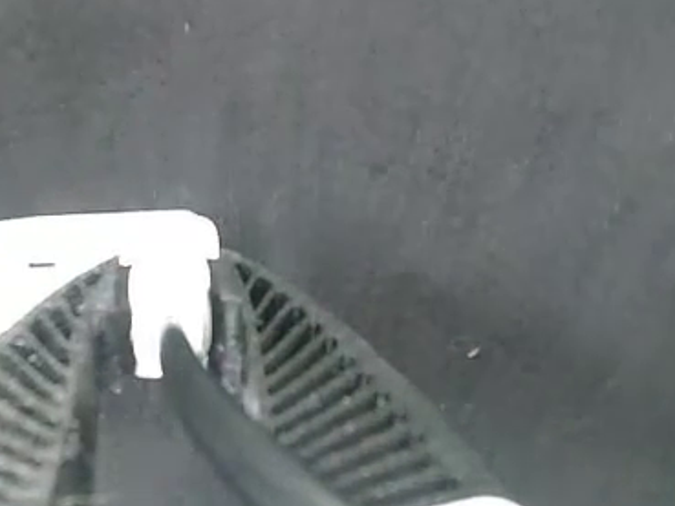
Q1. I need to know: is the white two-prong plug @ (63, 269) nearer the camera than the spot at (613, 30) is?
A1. Yes

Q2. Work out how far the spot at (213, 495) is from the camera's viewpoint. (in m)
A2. ~0.168 metres

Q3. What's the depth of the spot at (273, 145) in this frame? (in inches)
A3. ~6.9 inches

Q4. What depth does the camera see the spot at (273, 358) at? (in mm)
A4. ~112 millimetres

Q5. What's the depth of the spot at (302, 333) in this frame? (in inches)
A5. ~4.5 inches

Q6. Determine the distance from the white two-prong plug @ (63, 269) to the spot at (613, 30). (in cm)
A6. ~12.7 centimetres

